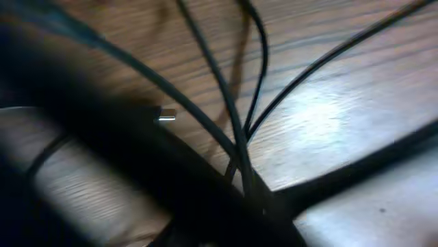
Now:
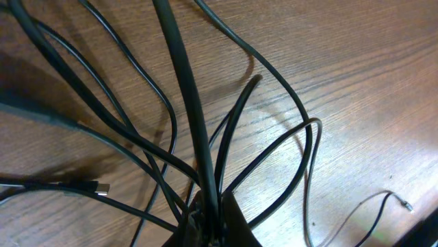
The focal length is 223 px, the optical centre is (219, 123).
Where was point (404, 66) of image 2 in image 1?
out of view
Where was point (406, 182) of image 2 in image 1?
out of view
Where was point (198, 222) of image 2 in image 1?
on the gripper
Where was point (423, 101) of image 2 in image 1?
out of view
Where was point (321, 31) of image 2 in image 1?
out of view
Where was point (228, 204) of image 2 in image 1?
on the gripper
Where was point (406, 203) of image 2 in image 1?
out of view
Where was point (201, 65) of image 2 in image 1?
out of view
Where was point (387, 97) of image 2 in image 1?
out of view
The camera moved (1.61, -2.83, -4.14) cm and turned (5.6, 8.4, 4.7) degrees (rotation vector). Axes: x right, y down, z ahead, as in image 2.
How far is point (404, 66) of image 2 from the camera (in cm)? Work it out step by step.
Same point in image 1: out of view, so can't triangulate
Depth ≈ 26.7 cm
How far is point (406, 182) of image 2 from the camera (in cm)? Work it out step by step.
Same point in image 1: out of view, so can't triangulate
Depth ≈ 34.3 cm
